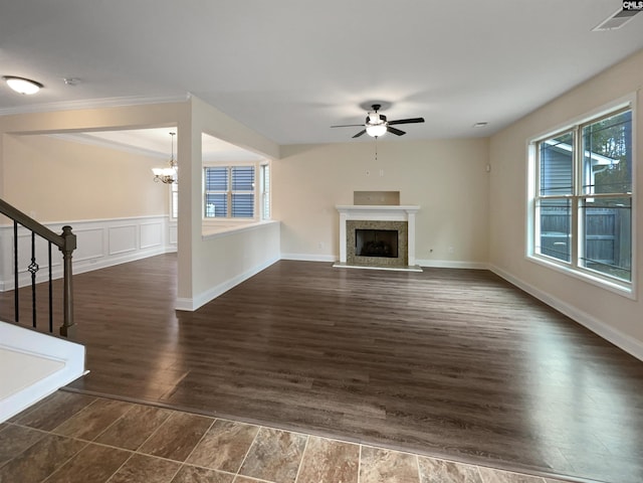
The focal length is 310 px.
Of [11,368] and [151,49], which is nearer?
[11,368]

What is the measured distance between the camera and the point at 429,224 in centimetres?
690

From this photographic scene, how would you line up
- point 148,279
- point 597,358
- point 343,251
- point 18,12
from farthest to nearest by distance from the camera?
point 343,251, point 148,279, point 597,358, point 18,12

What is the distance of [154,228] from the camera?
8.05 metres

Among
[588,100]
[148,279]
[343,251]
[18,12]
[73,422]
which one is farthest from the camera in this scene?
[343,251]

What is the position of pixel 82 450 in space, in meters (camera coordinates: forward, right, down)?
(1.67, -1.27, 1.11)

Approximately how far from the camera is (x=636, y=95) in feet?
9.41

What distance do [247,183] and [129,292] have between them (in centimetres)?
453

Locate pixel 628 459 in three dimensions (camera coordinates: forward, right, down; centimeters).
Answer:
(163, 159, 113)

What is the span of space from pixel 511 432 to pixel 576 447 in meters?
0.30

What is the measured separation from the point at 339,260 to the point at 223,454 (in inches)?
226

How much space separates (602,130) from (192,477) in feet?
15.6

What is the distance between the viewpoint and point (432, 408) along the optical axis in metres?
2.05

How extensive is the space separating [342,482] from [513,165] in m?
5.58

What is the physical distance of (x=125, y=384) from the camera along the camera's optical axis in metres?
2.27

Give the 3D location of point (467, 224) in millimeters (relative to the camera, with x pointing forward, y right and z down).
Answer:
(6723, 3123, -354)

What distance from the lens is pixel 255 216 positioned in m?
8.40

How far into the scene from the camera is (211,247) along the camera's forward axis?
14.7ft

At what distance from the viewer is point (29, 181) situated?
507cm

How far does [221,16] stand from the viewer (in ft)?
7.68

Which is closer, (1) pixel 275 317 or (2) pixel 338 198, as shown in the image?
(1) pixel 275 317

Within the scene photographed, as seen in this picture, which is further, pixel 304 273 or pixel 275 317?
pixel 304 273

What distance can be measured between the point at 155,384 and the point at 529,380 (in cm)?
278
